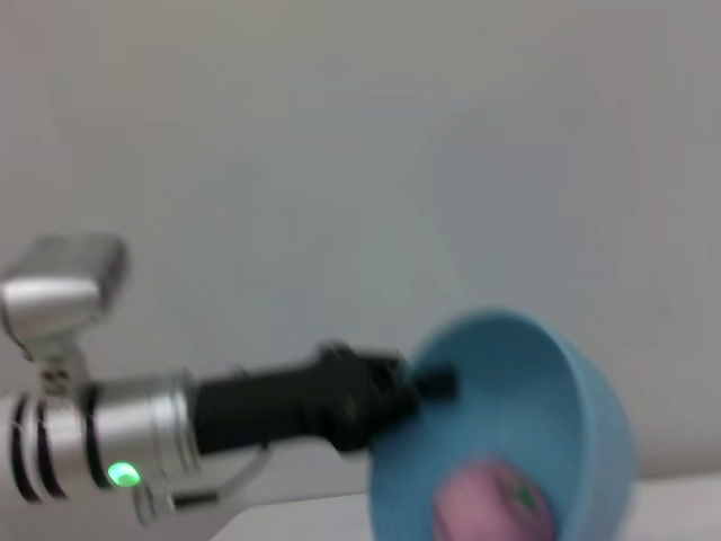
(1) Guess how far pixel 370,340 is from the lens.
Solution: ~0.681 meters.
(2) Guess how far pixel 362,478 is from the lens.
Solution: ~0.763 meters.
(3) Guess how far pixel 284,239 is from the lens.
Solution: ~0.675 meters.
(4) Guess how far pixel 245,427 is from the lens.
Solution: ~0.397 meters.
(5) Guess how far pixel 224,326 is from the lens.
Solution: ~0.763 meters.
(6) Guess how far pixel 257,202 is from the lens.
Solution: ~0.668 meters.
